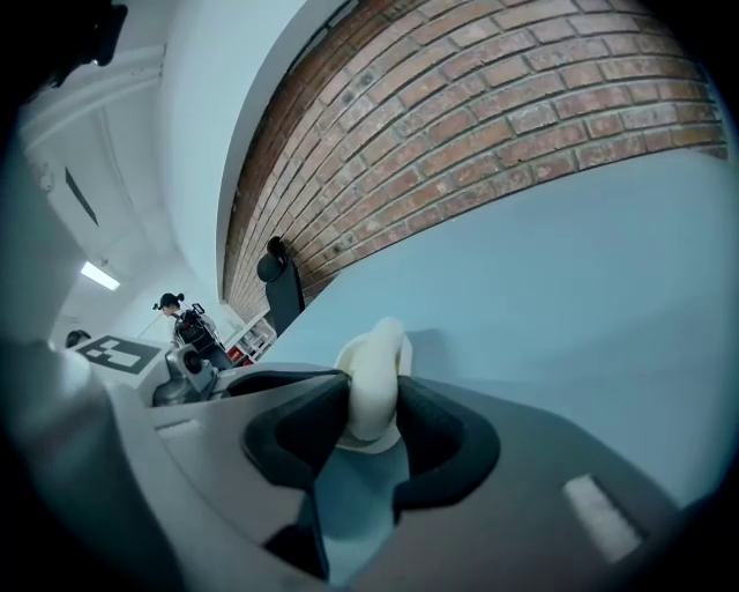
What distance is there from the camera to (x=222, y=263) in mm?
1419

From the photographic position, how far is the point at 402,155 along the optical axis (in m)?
0.380

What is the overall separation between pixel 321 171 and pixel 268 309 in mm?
1567

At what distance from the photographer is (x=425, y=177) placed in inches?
15.44

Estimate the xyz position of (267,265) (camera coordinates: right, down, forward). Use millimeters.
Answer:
(-526, -113, 779)

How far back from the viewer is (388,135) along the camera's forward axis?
0.359m

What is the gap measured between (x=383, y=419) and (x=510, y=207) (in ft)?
1.343

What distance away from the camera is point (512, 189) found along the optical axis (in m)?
0.310

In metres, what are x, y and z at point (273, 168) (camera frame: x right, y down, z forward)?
(-0.408, -0.488, 0.564)

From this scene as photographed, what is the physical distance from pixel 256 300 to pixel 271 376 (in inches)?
76.73

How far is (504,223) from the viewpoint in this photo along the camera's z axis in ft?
0.813

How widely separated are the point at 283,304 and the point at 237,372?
2.458ft

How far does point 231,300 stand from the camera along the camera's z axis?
2.447 metres

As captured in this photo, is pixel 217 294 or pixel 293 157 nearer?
pixel 293 157

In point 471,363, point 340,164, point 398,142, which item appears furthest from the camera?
point 340,164

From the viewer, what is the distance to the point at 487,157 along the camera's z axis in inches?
11.65

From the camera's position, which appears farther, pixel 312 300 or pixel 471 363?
pixel 312 300

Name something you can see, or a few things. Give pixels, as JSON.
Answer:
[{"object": "soap", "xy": [379, 356]}, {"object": "pale dish", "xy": [366, 448]}]
